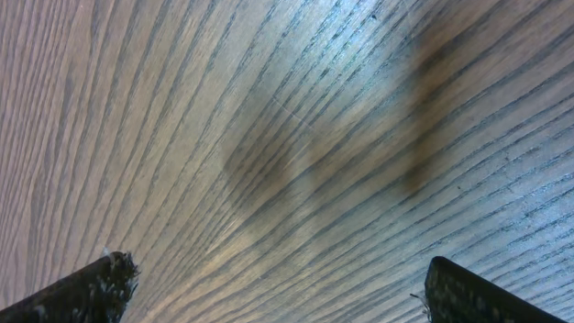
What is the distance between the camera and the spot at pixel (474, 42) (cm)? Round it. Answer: 9 cm
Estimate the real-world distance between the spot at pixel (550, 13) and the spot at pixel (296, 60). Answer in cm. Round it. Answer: 8 cm
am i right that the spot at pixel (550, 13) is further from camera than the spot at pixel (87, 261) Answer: no
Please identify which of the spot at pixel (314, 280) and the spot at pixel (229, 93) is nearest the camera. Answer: the spot at pixel (229, 93)
